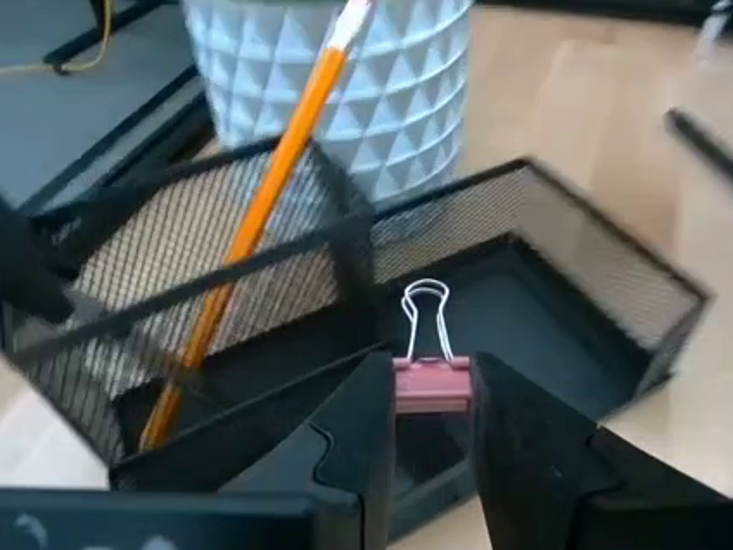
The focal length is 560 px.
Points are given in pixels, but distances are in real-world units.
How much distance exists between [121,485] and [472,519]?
0.118 meters

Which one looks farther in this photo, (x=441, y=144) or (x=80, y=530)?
(x=441, y=144)

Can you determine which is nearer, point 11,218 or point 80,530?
point 80,530

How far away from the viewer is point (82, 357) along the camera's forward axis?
0.470 feet

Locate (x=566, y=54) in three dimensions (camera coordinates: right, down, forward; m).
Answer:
(0.157, -0.174, 0.442)

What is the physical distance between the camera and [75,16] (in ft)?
9.005

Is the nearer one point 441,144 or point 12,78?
point 441,144

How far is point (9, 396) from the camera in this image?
0.237 meters

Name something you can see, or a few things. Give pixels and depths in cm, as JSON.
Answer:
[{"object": "pink binder clip", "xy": [429, 381], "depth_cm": 10.5}]

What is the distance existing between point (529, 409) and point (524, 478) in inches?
0.42

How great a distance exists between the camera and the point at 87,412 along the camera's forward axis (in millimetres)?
161

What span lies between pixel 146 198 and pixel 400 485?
12.9cm

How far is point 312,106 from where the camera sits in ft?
0.596

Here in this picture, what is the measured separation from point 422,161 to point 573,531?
0.224 metres

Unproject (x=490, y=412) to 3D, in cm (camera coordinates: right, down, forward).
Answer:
(1.8, 2.1, 8.4)

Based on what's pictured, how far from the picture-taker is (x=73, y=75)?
7.633 ft

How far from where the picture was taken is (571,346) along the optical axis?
241mm

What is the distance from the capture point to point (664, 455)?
0.685 ft
